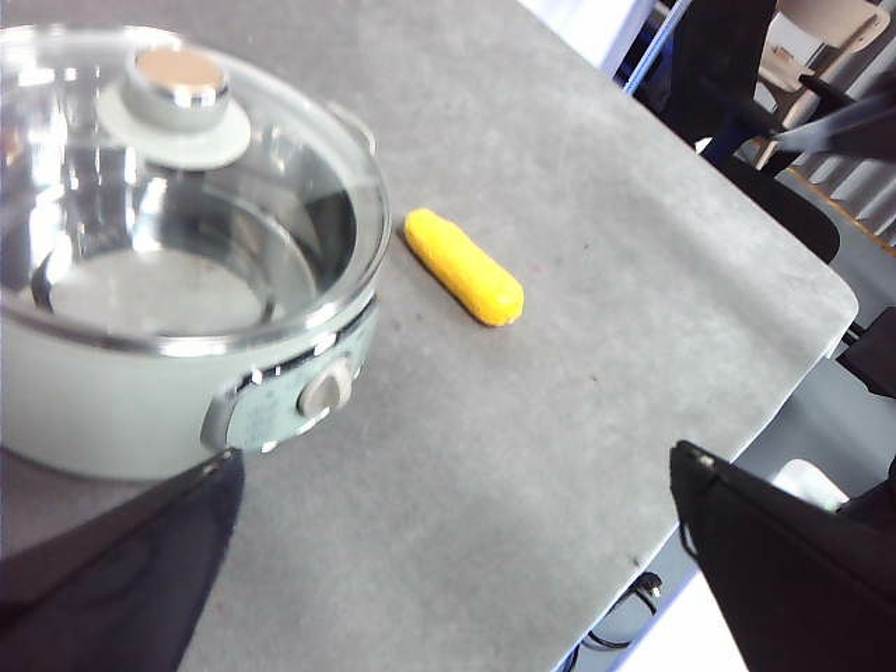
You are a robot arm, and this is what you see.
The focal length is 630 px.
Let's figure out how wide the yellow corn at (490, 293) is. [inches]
Roughly 1.8 inches.
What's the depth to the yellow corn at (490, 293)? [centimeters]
Roughly 53.2 centimeters.
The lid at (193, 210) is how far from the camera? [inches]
Roughly 17.0 inches.
